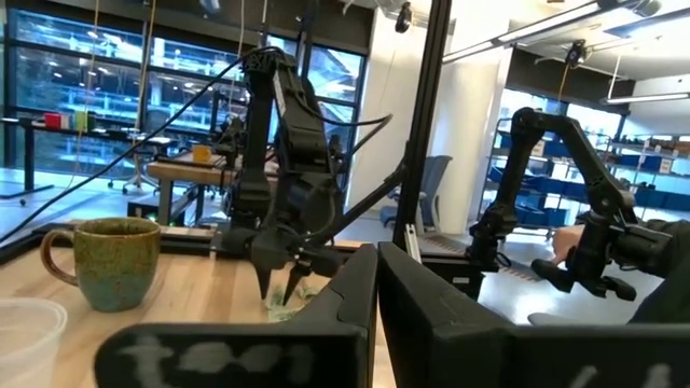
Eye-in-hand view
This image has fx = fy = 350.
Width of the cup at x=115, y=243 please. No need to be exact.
153 mm
